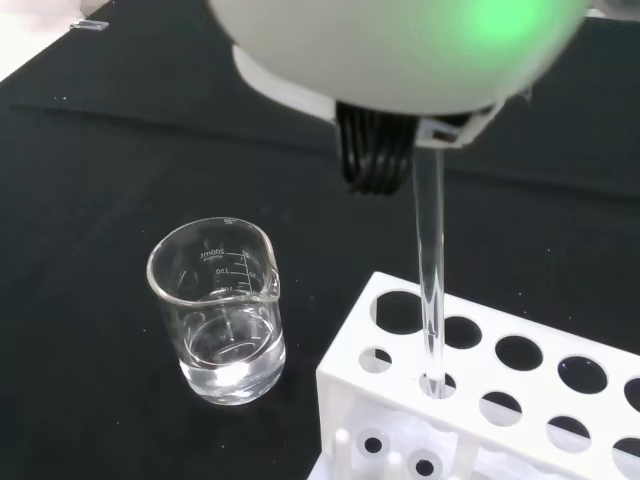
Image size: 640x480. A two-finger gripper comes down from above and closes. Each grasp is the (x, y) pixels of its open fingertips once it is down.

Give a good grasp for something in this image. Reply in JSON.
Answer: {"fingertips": [[138, 314], [295, 274]]}

